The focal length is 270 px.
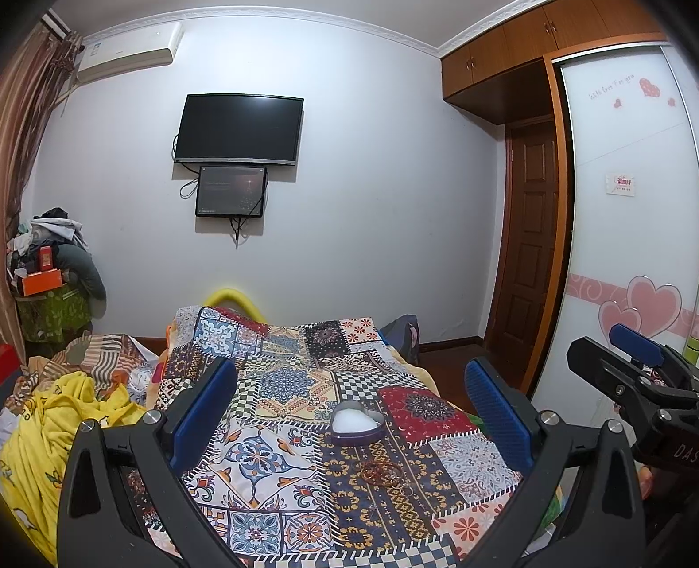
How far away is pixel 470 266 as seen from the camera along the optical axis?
2.09 metres

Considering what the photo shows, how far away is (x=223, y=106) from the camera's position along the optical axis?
1204 millimetres

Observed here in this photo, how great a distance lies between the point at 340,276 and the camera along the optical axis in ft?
5.69

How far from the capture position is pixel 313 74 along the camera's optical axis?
1.37 meters

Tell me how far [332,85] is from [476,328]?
89.67 inches

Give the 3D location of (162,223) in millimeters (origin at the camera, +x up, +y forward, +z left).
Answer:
(353, 1301, 1103)

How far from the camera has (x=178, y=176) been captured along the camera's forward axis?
1275 millimetres

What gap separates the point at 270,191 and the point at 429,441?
1.48 meters

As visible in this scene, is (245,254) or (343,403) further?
(245,254)

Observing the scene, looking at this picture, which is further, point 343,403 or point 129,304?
point 129,304

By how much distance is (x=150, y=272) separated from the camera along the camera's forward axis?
133.1 cm

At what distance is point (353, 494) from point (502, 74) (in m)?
2.00

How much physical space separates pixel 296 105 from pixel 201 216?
0.85 metres

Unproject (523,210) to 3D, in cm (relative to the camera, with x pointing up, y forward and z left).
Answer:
(58.3, 178.8, -137.9)

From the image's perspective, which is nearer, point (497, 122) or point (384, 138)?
point (384, 138)

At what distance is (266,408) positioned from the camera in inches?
18.80

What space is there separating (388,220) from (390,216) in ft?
0.11

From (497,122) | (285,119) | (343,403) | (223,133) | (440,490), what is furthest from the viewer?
(497,122)

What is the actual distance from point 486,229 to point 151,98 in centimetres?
270.1

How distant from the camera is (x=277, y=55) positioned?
4.138 feet

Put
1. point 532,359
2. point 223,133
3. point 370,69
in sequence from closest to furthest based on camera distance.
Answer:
1. point 532,359
2. point 223,133
3. point 370,69

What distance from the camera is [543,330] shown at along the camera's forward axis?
1051 millimetres

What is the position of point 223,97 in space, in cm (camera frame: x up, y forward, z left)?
(108.6, 118.7, 73.8)
